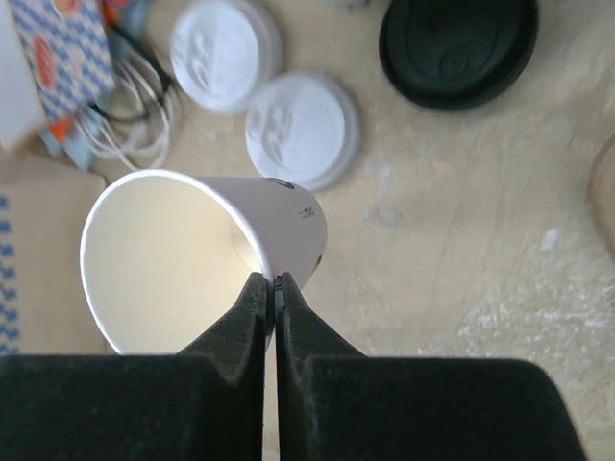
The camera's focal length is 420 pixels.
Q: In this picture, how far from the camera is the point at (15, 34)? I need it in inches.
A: 16.5
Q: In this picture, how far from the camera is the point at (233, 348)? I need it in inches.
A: 3.1
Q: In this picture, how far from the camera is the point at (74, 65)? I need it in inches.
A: 15.3
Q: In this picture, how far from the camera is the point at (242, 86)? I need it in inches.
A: 12.8
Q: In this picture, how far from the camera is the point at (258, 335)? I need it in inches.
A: 3.5
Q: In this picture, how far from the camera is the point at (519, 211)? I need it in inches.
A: 11.2
